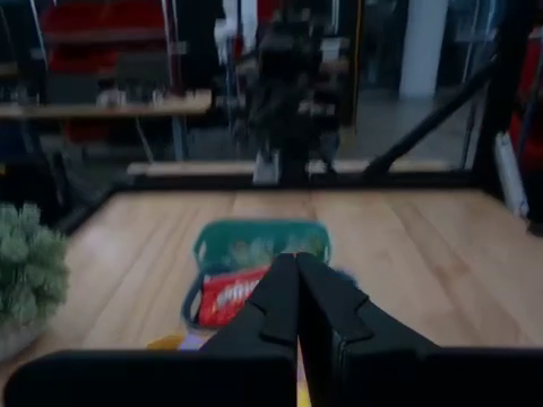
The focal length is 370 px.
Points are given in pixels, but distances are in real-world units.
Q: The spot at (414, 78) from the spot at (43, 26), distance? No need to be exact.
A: Approximately 396 centimeters
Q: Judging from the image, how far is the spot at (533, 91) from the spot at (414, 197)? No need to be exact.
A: Approximately 120 centimeters
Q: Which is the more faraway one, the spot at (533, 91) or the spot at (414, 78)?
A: The spot at (414, 78)
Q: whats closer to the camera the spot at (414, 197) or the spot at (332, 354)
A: The spot at (332, 354)
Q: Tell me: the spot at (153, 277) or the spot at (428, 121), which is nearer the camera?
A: The spot at (153, 277)
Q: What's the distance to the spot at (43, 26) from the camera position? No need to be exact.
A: Approximately 330 centimeters
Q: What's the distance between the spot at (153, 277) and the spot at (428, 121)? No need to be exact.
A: Approximately 54 centimeters
